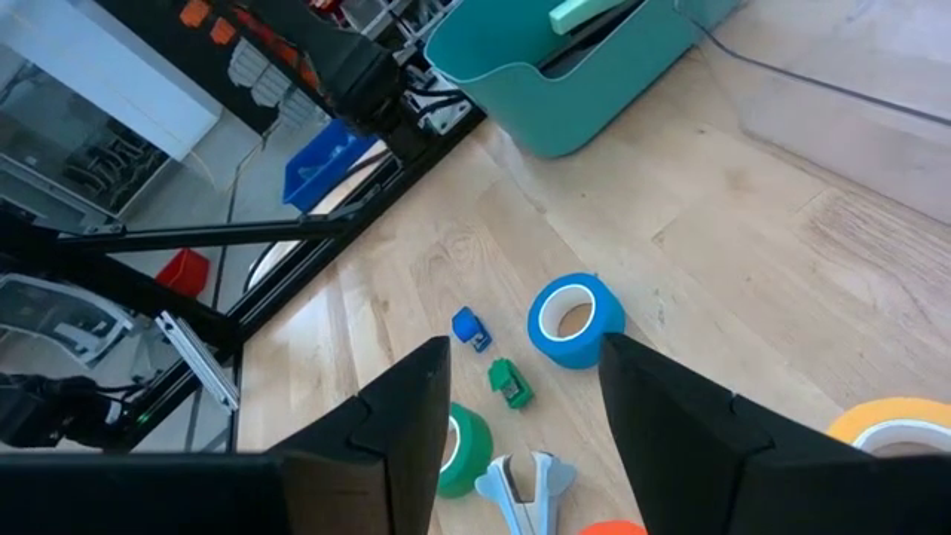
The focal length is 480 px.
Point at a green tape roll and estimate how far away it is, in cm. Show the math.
Location: (467, 465)
Endpoints: (460, 497), (474, 413)
Apparent span = √((474 - 460)² + (497 - 413)²) = 85 px
Actual span ≈ 5.4 cm
Distance from the camera = focal length × actual span / apparent span = 480 × 5.4 / 85 = 30.5 cm
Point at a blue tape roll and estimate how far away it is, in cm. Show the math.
Location: (575, 289)
Endpoints: (547, 354), (604, 284)
Apparent span = √((604 - 547)² + (354 - 284)²) = 90 px
Actual span ≈ 6.0 cm
Distance from the camera = focal length × actual span / apparent span = 480 × 6.0 / 90 = 32.0 cm
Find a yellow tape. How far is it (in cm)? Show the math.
Location: (893, 421)
Endpoints: (889, 399), (889, 443)
Apparent span = 443 - 399 = 44 px
Actual span ≈ 1.8 cm
Distance from the camera = focal length × actual span / apparent span = 480 × 1.8 / 44 = 19.6 cm
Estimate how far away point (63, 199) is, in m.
4.539
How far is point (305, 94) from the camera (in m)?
2.573
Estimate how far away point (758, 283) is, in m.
0.284
